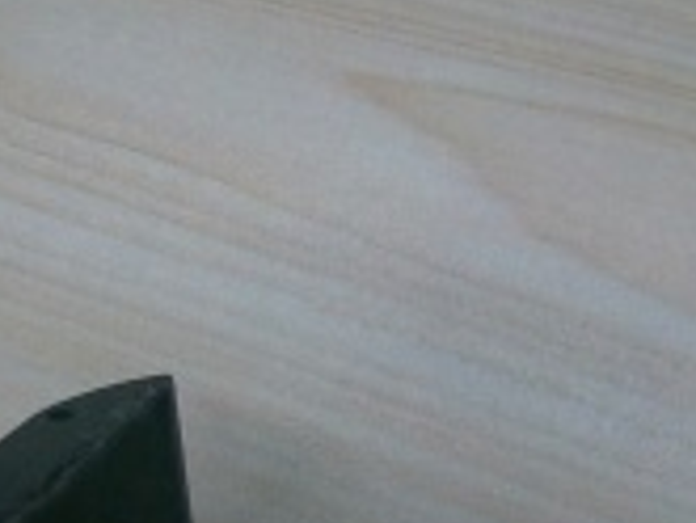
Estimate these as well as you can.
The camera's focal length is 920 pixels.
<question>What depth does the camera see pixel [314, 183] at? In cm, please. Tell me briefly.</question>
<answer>The distance from the camera to pixel [314, 183] is 13 centimetres.</answer>
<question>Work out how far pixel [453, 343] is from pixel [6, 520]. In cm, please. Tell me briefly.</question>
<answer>The distance separating pixel [453, 343] and pixel [6, 520] is roughly 6 centimetres.</answer>
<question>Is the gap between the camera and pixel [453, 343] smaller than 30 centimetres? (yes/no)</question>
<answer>yes</answer>
